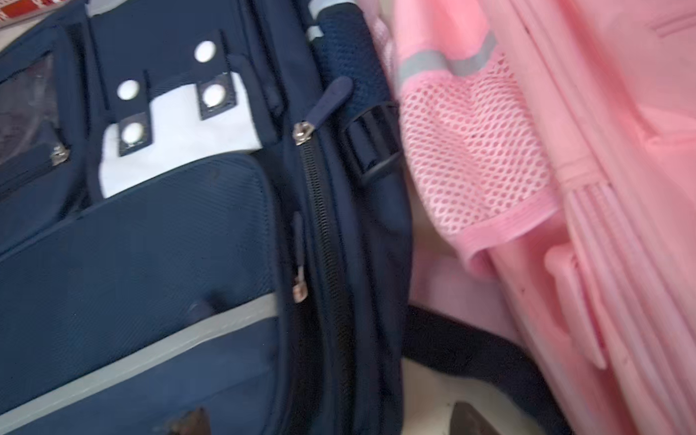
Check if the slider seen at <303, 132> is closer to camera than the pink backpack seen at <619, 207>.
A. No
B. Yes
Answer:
A
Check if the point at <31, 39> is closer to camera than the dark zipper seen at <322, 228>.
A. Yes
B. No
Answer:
B
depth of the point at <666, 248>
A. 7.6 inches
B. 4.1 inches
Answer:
B
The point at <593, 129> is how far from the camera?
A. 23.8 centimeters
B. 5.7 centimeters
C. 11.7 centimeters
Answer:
C
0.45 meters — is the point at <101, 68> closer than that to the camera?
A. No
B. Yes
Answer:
B
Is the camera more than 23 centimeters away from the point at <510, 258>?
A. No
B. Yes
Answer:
A
